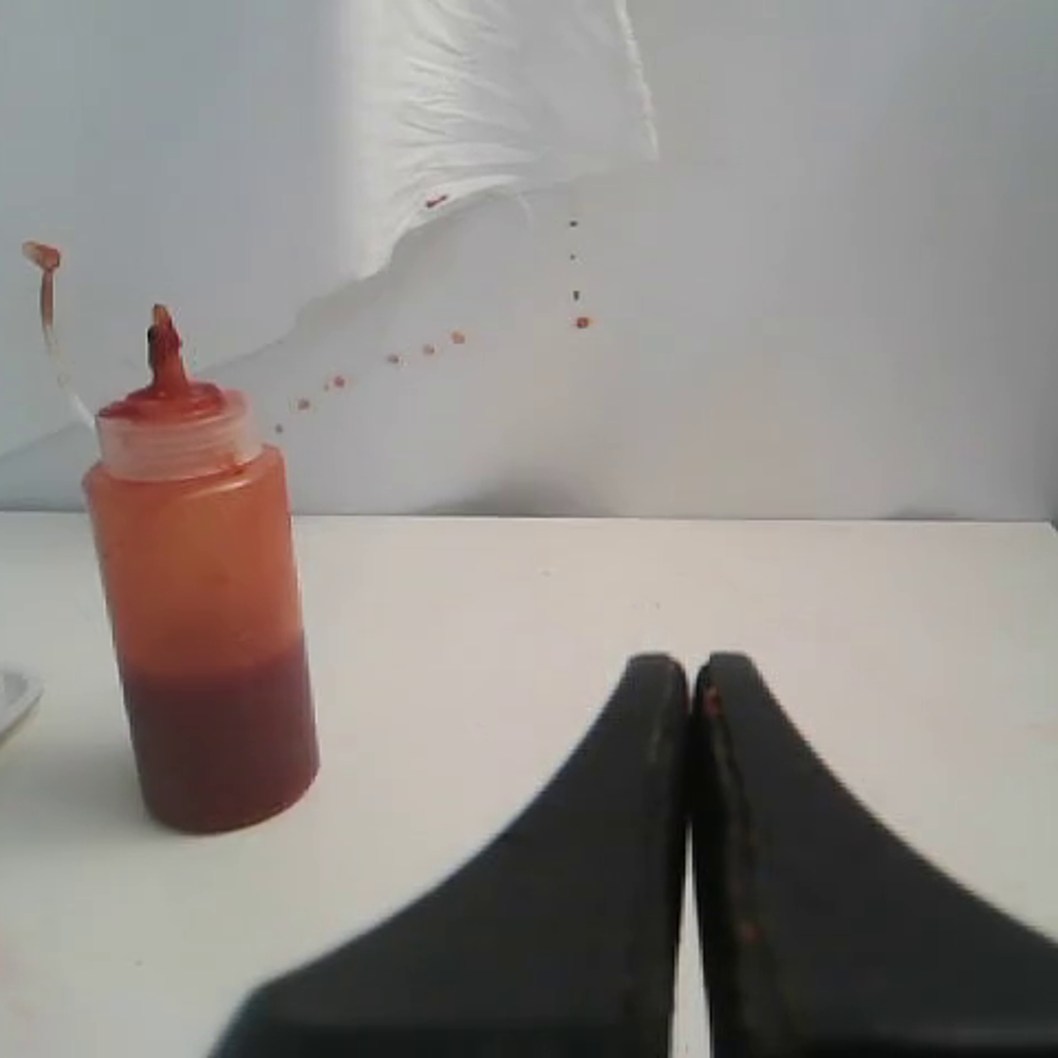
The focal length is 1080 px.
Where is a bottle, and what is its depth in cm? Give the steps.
Pixel: (201, 618)
Edges: (154, 310), (248, 826)
Span in pixels = √((248 - 154)² + (826 - 310)²) = 524 px
True span ≈ 20.8 cm
Distance from the camera = focal length × true span / span in pixels = 1080 × 20.8 / 524 = 42.9 cm
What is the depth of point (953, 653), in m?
0.594
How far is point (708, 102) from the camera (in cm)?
66.1
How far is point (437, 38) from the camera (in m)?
0.618
